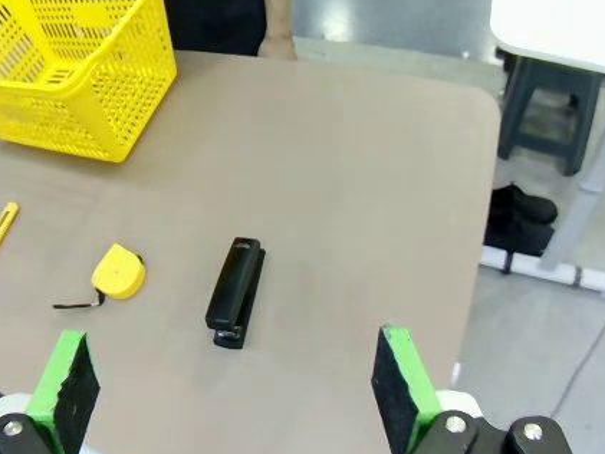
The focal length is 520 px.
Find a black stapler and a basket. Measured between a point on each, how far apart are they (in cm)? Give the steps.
Black stapler: at (236, 286), depth ≈ 53.4 cm
Basket: at (61, 61), depth ≈ 91.1 cm
Offset across the image ≈ 45.8 cm
Depth offset = 91.1 - 53.4 = 37.7 cm
Distance = √(offset across the image² + depth offset²) = √(45.8² + 37.7²) = 59.3 cm
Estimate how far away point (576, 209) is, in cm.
105.0
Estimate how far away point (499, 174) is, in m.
1.582
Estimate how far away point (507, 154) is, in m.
1.590
